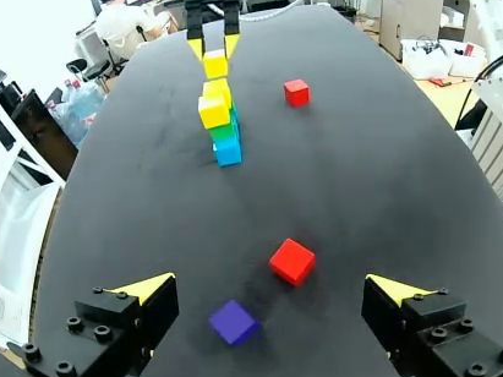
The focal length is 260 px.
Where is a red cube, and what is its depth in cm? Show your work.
Position in the image: (290, 263)
Edge pixels: (276, 251), (308, 272)
Size in pixels = √((308 - 276)² + (272 - 251)²) = 38 px
Physical size ≈ 3.5 cm
Distance = focal length · physical size / size in pixels = 260 · 3.5 / 38 = 23.9 cm
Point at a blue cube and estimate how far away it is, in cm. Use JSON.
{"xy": [225, 148], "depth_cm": 31.9}
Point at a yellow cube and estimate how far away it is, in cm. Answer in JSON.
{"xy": [212, 108], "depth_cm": 28.1}
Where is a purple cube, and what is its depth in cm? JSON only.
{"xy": [234, 324], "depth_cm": 19.5}
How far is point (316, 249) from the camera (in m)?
0.257
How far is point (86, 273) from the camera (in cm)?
26.9
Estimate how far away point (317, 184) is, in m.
0.303
